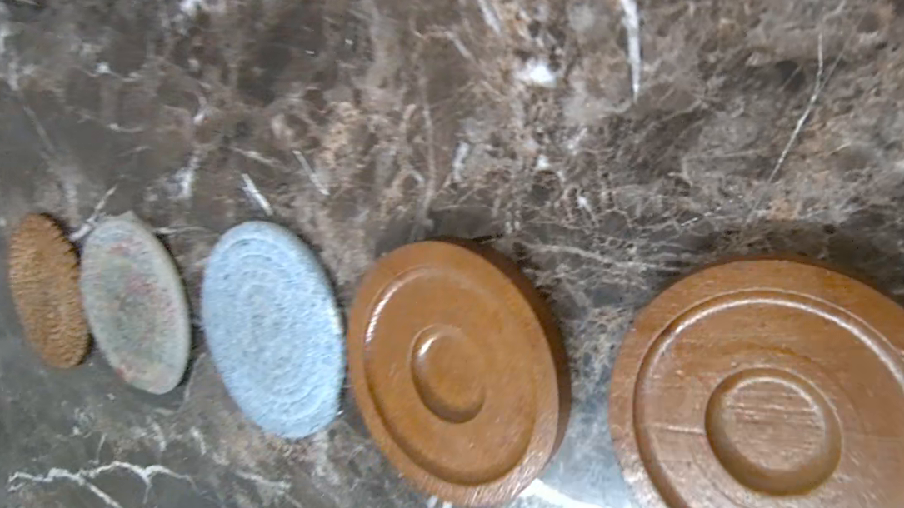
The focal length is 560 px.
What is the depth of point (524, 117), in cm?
21.3
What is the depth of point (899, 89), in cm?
15.8
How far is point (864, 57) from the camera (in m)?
0.161
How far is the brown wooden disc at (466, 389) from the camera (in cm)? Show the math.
Physical size: about 10.6 cm
Opposite edges: (404, 247), (514, 496)
Size in pixels = sqrt((514 - 404)^2 + (496 - 247)^2) = 272 px
Depth = focal length * physical size / size in pixels = 560 * 10.6 / 272 = 21.8 cm
